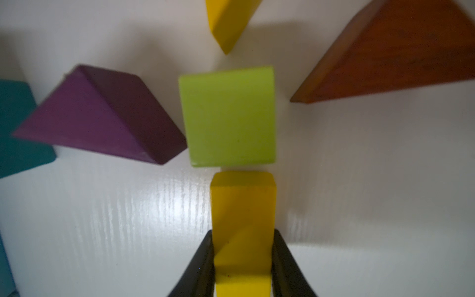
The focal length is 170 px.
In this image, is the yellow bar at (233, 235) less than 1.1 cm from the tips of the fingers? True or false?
false

